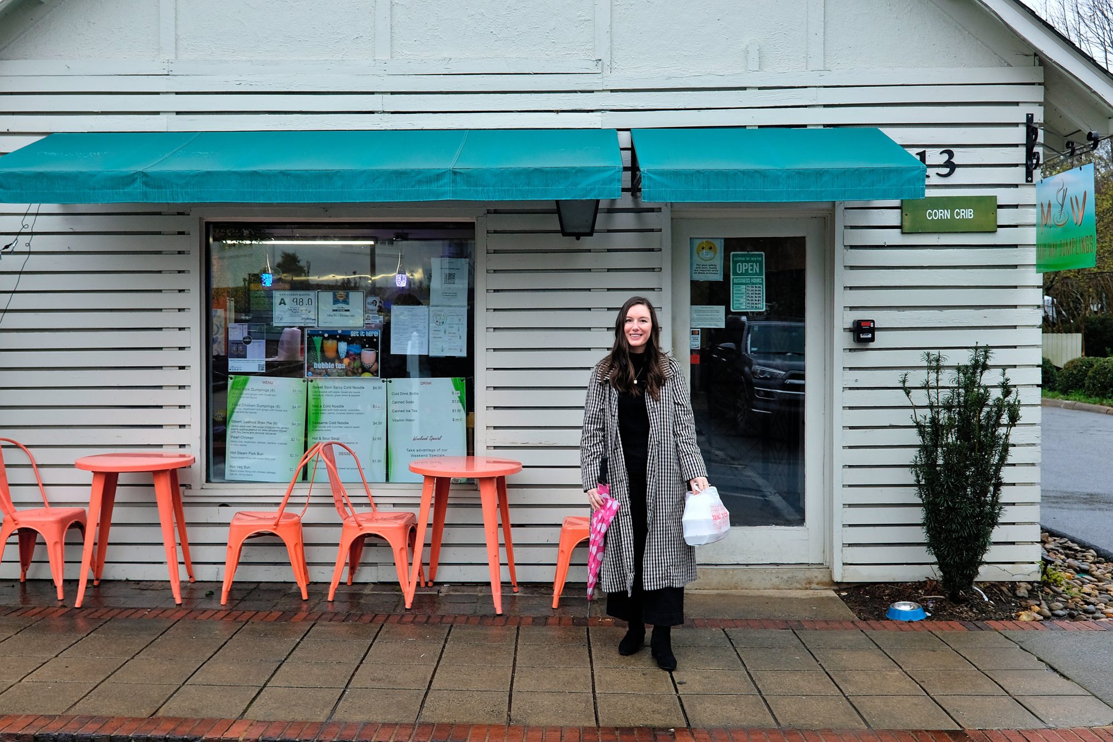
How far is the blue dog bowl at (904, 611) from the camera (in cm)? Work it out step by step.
Edges: (886, 613), (926, 613)
Physical span ≈ 25.4 cm
Span in pixels = 926 − 886 = 40 px
Focal length ≈ 940 px
Distance from the camera = focal length × physical span ÷ span in pixels = 940 × 25.4 ÷ 40 = 596.9 cm
